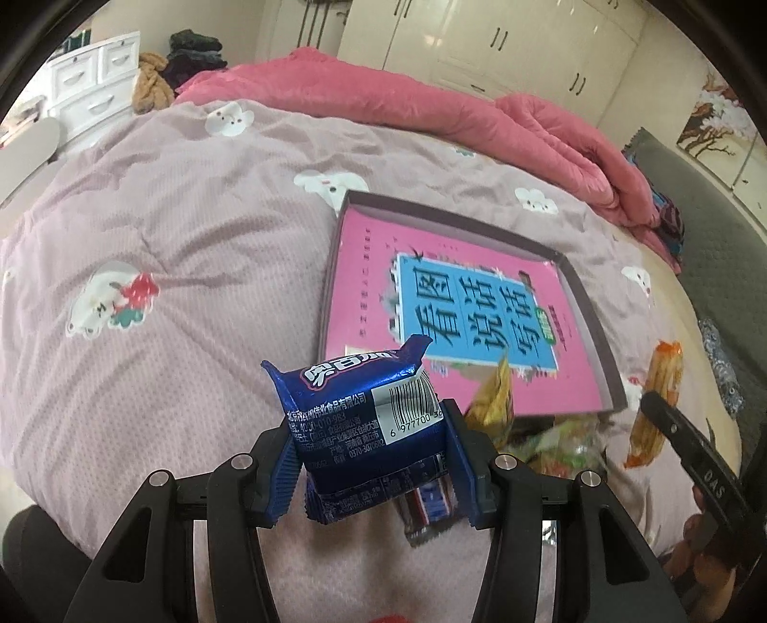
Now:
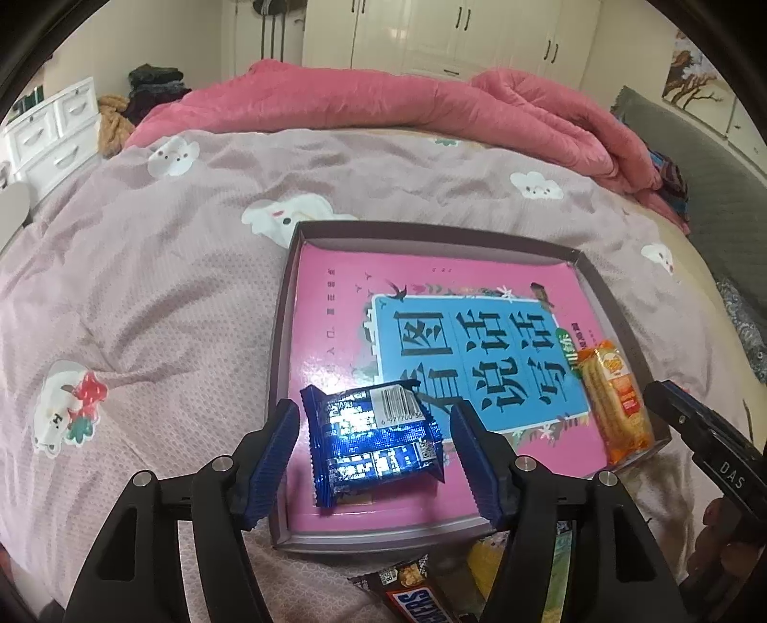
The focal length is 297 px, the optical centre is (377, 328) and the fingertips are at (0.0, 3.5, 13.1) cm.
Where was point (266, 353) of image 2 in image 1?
[316, 275]
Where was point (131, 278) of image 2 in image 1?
[195, 206]
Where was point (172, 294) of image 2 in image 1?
[236, 222]
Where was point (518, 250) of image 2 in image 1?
[512, 244]
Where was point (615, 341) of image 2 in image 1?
[583, 327]
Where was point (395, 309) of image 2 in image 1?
[414, 265]
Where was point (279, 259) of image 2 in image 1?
[329, 213]
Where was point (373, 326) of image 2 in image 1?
[397, 272]
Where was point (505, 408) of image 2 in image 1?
[490, 347]
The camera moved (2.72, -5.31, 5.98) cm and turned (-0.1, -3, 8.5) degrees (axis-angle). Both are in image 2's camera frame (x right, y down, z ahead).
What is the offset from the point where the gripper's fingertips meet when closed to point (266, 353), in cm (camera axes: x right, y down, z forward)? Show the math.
Match in image 1: (316, 275)
Lens distortion: small
Corrected for the turn = (316, 275) rotated by (0.1, 3, -8.5) degrees = (325, 283)
Shift in y = 283 - 353 = -70 px
Pixels from centre = 283 - 328 = -45 px
Depth = (focal length * move down - pixels from centre * move ahead) / shift = (297 * (-5.31) - (-45) * 5.98) / (-70) = (-1577.07 - (-269.1)) / (-70) = -1307.97 / (-70) = 18.7 cm
Right of the camera: about -7.4 cm
Down from the camera: about 1.7 cm
Offset = (right, down, depth) - fingertips = (-7.4, 1.7, 18.7) - (0.0, 3.5, 13.1) = (-7.4, -1.8, 5.6) cm
Between the fingers? no
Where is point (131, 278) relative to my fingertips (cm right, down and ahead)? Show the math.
Match in image 1: (195, 206)
Lens distortion: too large to triangulate
Estimated depth: about 19.0 cm
Right of the camera: about -21.5 cm
Down from the camera: about -4.3 cm
Offset = (right, down, depth) - fingertips = (-21.5, -4.3, 19.0) - (0.0, 3.5, 13.1) = (-21.5, -7.8, 5.9) cm
Between the fingers? no
